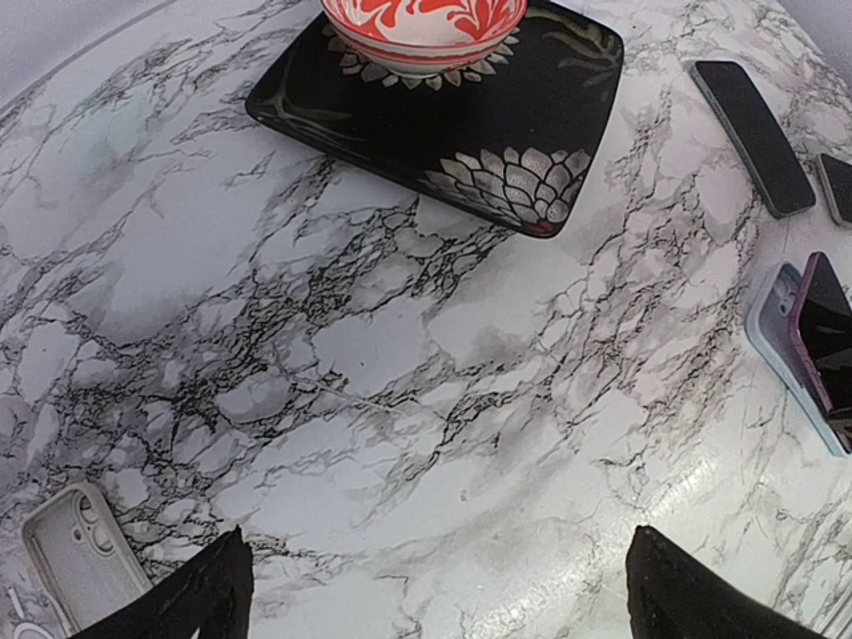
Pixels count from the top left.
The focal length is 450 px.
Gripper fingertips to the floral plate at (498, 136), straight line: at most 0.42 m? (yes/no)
Yes
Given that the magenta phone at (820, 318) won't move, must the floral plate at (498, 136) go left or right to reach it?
Right
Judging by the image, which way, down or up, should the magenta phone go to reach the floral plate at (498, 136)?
Up
